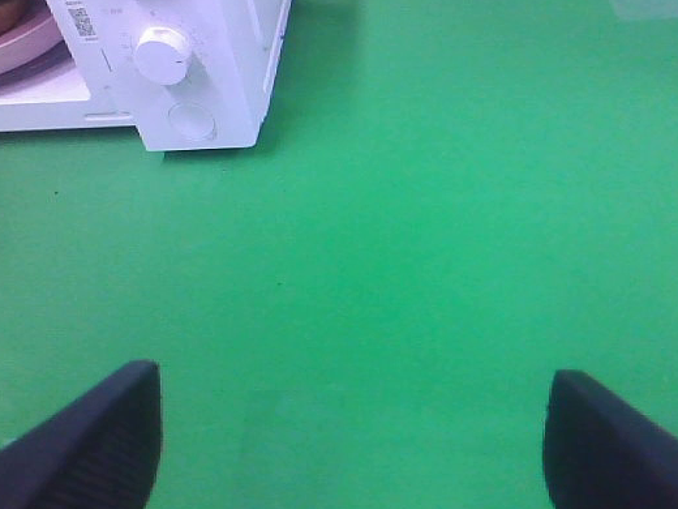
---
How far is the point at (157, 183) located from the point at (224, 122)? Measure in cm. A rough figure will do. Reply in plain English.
8 cm or so.
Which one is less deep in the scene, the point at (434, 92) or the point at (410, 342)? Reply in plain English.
The point at (410, 342) is the nearer one.
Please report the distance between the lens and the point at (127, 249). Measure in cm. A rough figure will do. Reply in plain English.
Roughly 49 cm from the viewpoint.
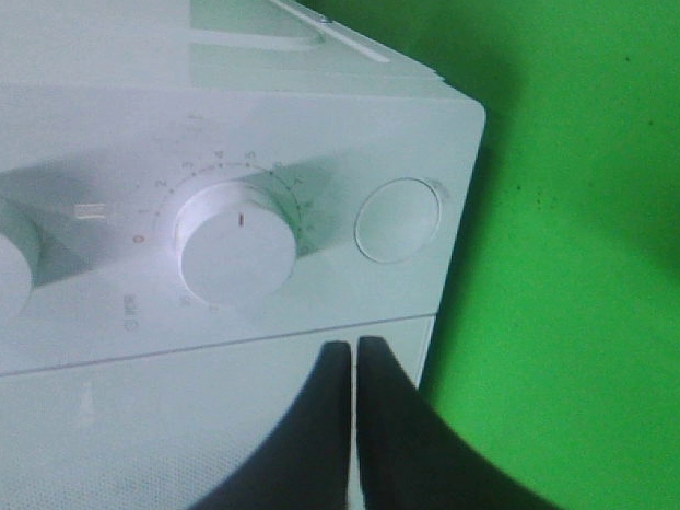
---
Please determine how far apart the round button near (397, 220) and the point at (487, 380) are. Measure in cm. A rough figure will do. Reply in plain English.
My estimate is 8 cm.
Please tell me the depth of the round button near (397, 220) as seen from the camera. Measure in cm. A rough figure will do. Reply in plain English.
Maybe 19 cm.
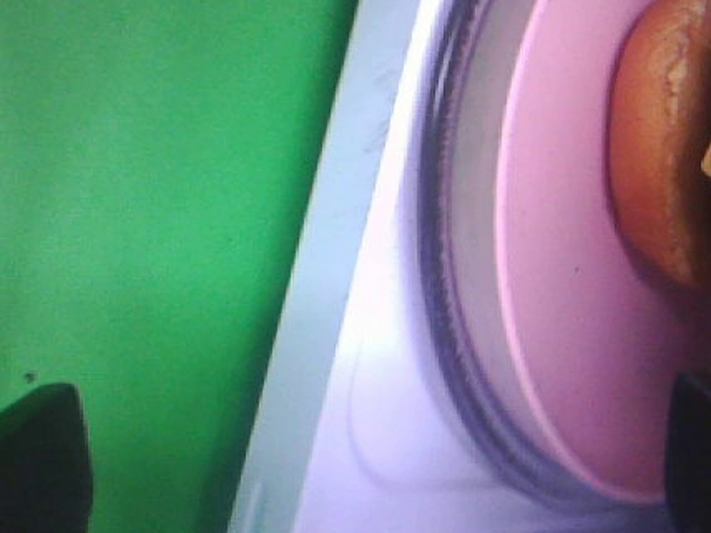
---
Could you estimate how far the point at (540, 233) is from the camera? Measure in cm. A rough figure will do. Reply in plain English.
Around 25 cm.
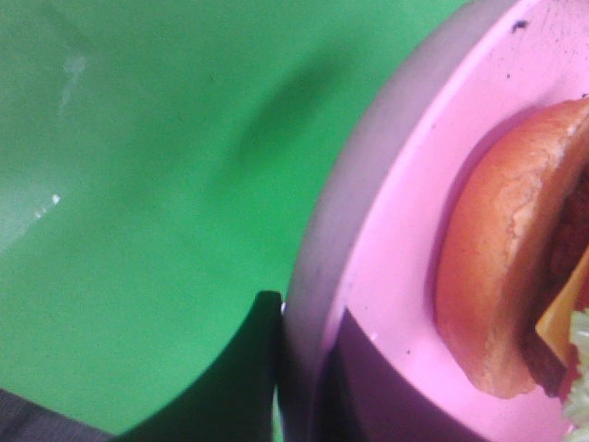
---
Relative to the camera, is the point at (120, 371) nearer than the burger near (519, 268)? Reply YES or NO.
NO.
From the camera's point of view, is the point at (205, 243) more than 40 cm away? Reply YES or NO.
NO.
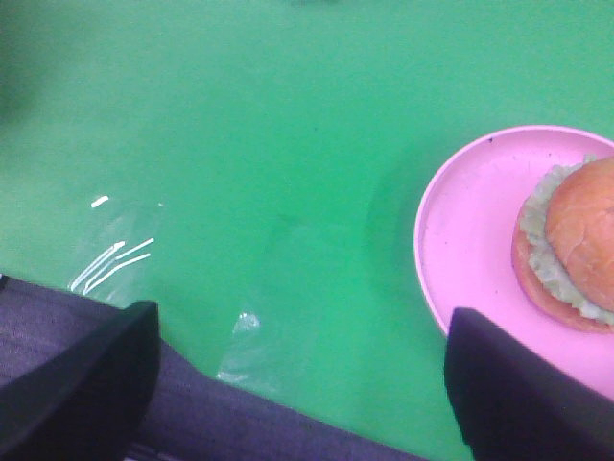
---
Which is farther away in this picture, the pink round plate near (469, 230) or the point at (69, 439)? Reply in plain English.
the pink round plate near (469, 230)
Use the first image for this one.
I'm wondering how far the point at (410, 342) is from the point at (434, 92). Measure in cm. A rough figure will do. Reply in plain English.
26 cm
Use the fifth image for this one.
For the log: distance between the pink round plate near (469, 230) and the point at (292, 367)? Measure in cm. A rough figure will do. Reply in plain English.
Looks like 16 cm.
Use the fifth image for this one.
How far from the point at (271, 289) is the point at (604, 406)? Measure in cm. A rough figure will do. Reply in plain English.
approx 29 cm
